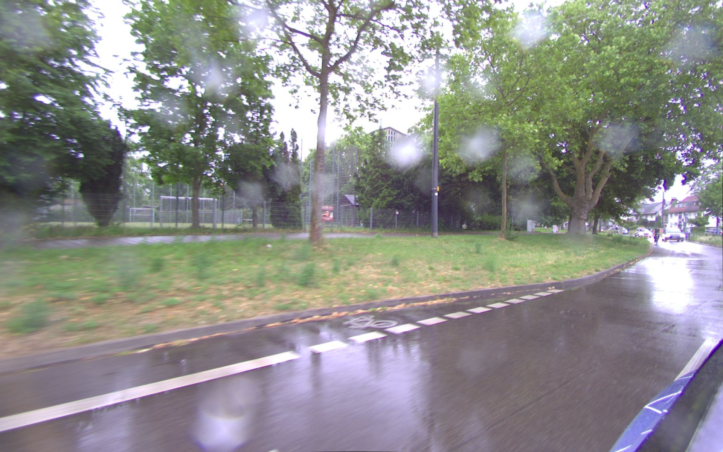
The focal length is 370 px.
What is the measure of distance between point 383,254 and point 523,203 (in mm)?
39861

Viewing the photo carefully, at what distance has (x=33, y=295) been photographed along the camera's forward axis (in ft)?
17.4

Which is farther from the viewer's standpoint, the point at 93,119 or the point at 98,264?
the point at 93,119

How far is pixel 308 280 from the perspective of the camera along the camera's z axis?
24.2 ft

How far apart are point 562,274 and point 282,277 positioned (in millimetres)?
8198

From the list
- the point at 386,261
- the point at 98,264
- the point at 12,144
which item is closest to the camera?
the point at 98,264

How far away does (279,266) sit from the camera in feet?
27.1

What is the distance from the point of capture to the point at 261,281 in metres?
7.03

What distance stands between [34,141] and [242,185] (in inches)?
293

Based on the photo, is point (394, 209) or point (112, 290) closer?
point (112, 290)

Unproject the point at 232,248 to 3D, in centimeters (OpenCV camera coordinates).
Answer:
(-338, 71, 1014)

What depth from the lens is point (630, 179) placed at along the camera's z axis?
1148 inches

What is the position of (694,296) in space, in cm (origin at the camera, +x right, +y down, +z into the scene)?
(745, 159, 825)

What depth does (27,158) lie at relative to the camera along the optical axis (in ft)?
38.1

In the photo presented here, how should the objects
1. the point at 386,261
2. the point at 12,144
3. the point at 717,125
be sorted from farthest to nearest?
the point at 717,125
the point at 12,144
the point at 386,261

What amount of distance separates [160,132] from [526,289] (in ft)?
44.7

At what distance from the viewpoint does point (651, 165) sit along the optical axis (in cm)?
3057

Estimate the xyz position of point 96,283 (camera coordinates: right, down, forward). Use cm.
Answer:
(-409, 94, 586)

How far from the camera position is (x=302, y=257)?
9.46 metres

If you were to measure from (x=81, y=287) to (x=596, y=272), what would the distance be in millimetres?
13192

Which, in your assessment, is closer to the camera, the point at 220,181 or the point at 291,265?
the point at 291,265

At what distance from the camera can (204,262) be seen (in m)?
6.92

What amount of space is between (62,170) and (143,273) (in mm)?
9710
